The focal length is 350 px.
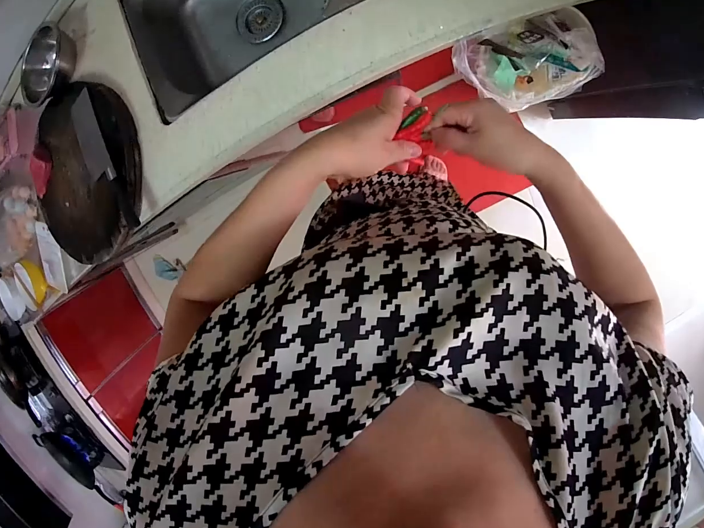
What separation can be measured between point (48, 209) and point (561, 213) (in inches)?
36.28

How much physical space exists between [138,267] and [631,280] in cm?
174.7

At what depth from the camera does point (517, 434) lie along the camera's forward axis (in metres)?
0.146

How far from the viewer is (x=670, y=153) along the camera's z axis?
123.1cm

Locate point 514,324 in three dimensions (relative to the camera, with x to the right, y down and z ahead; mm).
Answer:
(92, 35, 182)

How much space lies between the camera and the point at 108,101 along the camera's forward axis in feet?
1.493

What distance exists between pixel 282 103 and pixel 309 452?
0.450m

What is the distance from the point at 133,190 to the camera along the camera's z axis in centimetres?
51.1

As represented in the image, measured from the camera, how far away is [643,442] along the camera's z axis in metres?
0.123

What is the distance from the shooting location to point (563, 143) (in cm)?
148.5

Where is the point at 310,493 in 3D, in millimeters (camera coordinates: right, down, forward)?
(-21, 113, 144)

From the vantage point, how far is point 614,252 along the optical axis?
10.29 inches

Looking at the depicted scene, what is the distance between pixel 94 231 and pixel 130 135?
0.202m

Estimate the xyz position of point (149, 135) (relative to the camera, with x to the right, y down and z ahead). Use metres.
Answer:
(-0.355, -0.217, 0.502)

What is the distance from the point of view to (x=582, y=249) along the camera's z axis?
28.0 cm

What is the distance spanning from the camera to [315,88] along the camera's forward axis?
0.446 metres
